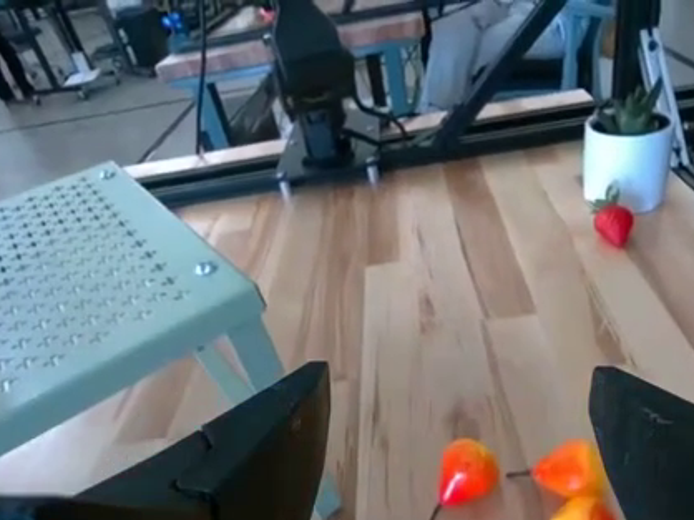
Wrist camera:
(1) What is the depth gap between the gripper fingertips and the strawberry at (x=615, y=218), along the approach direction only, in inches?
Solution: Approx. 13.6 in
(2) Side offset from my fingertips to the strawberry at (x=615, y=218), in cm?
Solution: Right 15.9 cm
